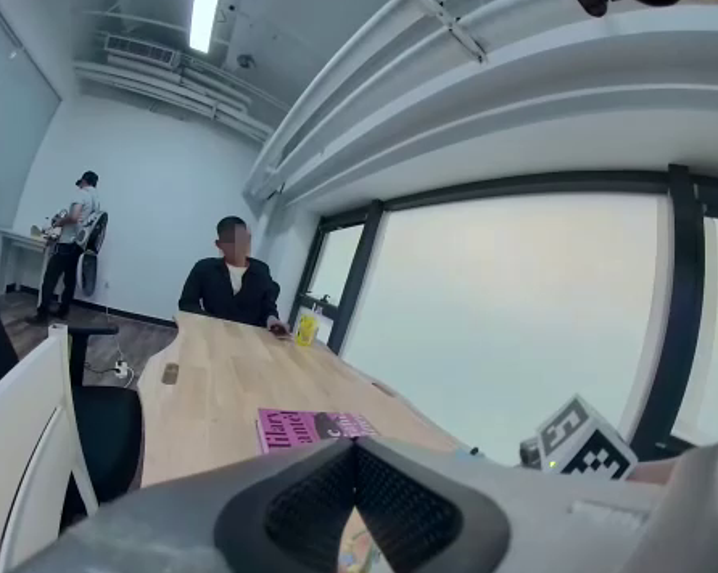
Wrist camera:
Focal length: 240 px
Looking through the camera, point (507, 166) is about 93 cm away.
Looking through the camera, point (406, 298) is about 137 cm away.
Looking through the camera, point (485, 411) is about 84 cm away.
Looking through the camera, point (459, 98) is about 91 cm away.
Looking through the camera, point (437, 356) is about 111 cm away.
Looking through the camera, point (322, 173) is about 198 cm away.
